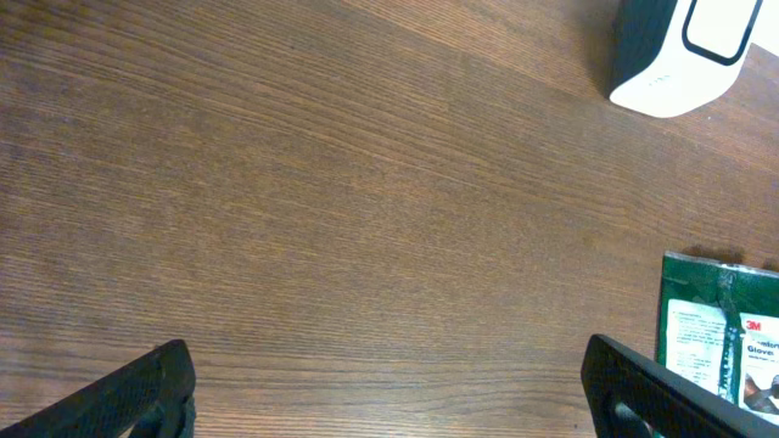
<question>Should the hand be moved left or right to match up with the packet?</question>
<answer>Right</answer>
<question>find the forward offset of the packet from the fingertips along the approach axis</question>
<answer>211 mm</answer>
